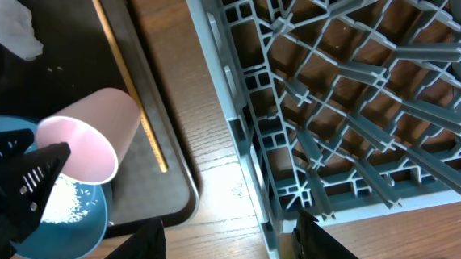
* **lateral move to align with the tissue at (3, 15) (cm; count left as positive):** +24
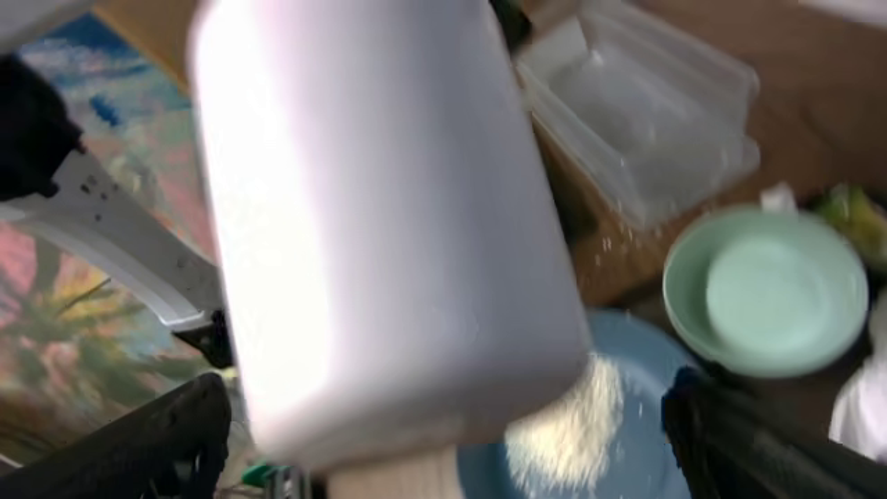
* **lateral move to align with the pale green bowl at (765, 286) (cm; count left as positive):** -26
